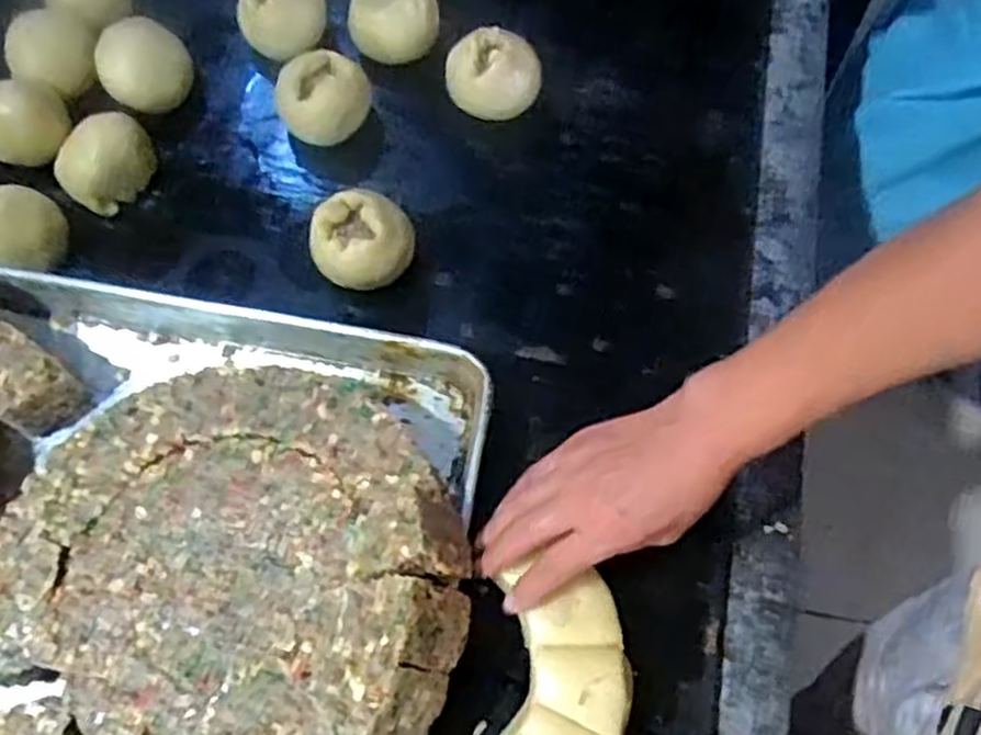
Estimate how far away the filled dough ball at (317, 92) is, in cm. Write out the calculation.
Edge pixels: (273, 98), (372, 97)
Actual span ≈ 8.3 cm
Span in the image = √((372 - 273)² + (98 - 97)²) = 99 px
Focal length ≈ 820 px
Depth = focal length · actual span / span in the image = 820 · 8.3 / 99 = 68.7 cm
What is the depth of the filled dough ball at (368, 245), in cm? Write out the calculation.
Edge pixels: (308, 239), (415, 239)
Actual span ≈ 8.3 cm
Span in the image = 415 - 308 = 107 px
Depth = focal length · actual span / span in the image = 820 · 8.3 / 107 = 63.6 cm
